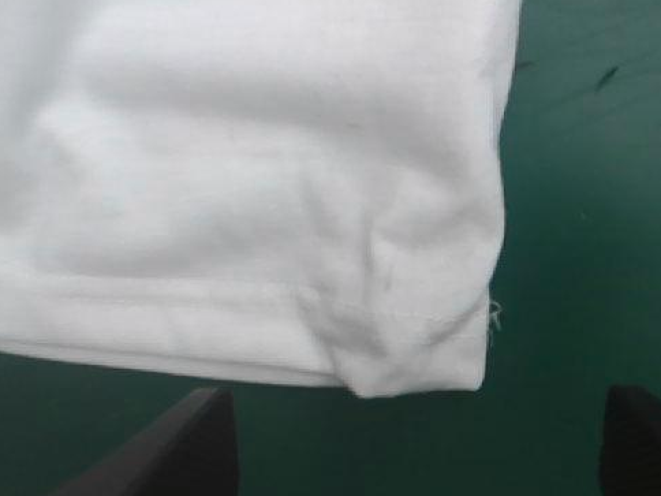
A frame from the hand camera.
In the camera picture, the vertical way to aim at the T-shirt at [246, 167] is up.
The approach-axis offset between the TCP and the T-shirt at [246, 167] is 5.3 cm.
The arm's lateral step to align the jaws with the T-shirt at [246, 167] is 3.9 cm left.
